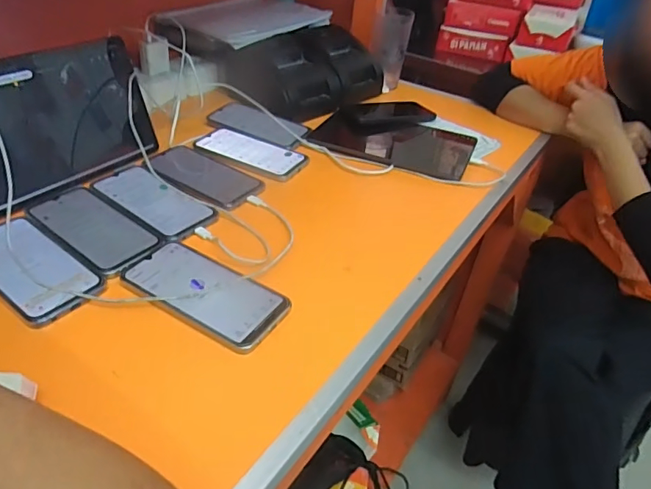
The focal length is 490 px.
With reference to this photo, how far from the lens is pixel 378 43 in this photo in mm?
1009

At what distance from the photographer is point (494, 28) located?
1216 mm

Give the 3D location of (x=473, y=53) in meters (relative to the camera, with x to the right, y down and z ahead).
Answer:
(0.383, -0.495, 1.264)

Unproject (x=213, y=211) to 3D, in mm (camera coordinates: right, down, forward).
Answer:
(-142, -42, 617)

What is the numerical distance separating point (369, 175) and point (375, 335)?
0.31 meters

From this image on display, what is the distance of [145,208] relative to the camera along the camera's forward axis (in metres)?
0.61

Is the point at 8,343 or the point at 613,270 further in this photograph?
the point at 613,270

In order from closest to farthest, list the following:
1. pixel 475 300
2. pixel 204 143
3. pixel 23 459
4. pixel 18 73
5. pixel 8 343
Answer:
pixel 23 459, pixel 8 343, pixel 18 73, pixel 204 143, pixel 475 300

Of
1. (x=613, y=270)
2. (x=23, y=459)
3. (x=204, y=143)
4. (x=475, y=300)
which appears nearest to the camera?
(x=23, y=459)

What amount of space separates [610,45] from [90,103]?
0.77 metres

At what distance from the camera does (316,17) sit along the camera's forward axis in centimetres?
101.6

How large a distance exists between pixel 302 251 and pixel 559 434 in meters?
0.52

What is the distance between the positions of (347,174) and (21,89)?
427mm

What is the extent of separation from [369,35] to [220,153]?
1.575 ft

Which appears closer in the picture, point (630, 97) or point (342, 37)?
point (630, 97)

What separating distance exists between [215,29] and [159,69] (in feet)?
0.41

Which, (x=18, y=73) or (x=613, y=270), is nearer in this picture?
(x=18, y=73)

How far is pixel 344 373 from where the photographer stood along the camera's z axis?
0.44 metres

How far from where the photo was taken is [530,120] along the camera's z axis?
893 millimetres

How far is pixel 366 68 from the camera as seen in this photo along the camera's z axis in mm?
948

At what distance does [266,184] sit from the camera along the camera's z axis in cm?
67.6

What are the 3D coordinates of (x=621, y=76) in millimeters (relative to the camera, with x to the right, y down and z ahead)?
(470, -267, 777)

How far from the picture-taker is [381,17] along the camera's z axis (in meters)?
1.00
